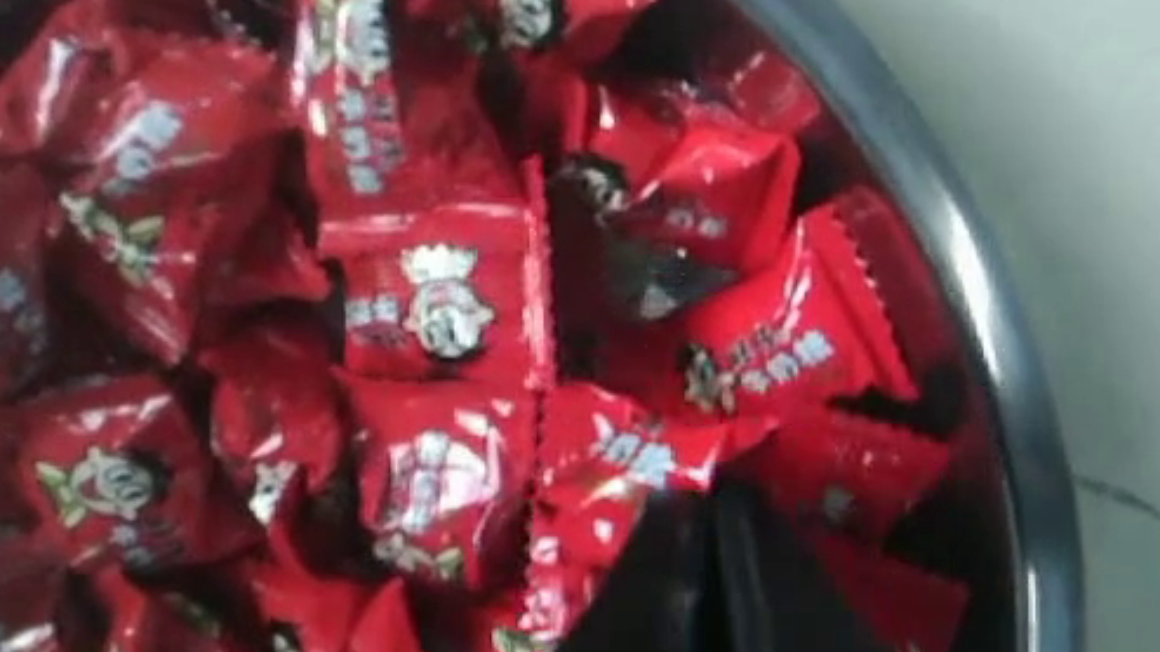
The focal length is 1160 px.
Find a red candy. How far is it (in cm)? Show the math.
Location: (118, 474)
Endpoints: (66, 388), (172, 563)
Size in pixels = √((172 - 66)² + (563 - 388)²) = 205 px
Real size ≈ 3.0 cm
Distance = focal length × real size / size in pixels = 1160 × 3.0 / 205 = 17.0 cm
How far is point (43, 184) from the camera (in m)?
0.148
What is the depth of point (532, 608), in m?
0.159
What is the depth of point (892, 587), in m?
0.144
